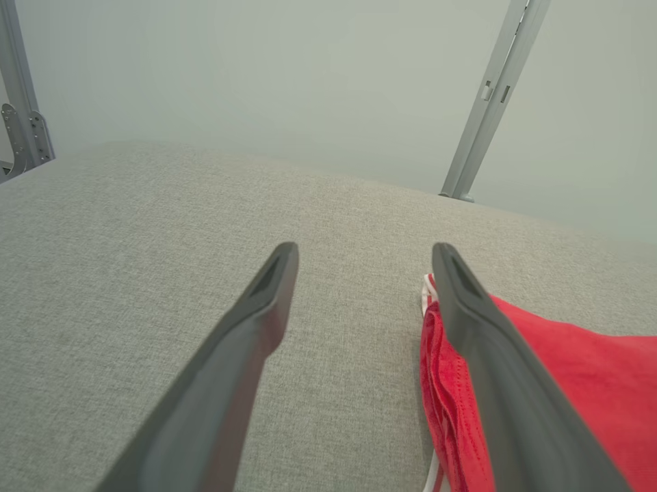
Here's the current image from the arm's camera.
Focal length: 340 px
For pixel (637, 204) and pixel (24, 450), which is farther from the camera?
pixel (637, 204)
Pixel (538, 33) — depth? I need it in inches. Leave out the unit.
21.6
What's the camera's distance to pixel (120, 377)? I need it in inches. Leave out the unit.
7.4
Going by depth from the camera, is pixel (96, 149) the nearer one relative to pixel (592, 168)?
yes
